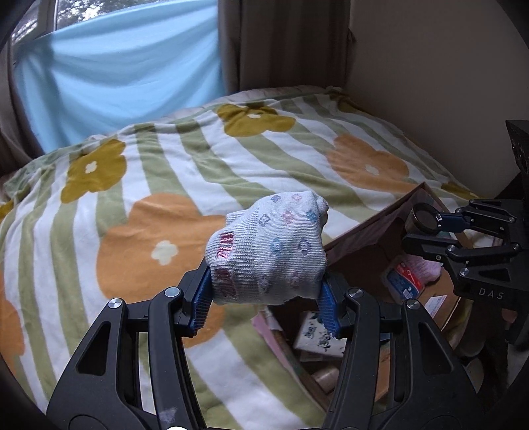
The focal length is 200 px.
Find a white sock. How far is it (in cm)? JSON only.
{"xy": [267, 256], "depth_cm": 8.9}
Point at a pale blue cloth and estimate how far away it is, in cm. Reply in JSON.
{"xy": [168, 63], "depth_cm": 72.0}
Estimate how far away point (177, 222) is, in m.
0.336
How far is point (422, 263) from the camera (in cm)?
23.9
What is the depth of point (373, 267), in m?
0.276
